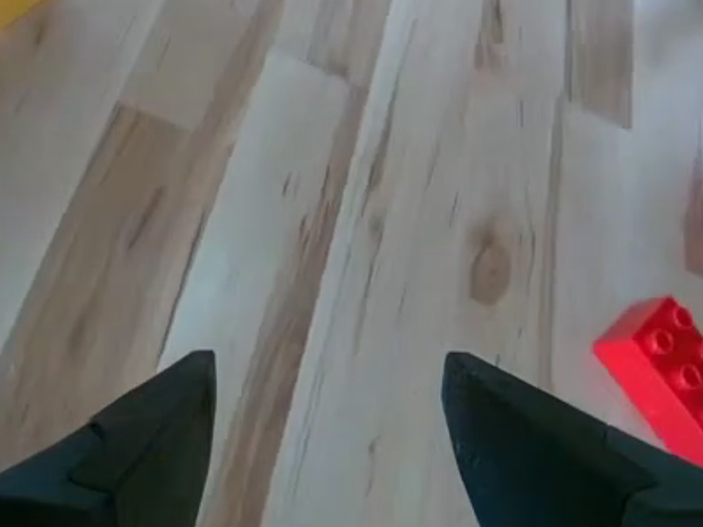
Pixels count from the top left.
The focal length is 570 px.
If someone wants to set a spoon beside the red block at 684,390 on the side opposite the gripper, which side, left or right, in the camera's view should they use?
right
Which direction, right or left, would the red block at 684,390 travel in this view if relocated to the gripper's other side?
left
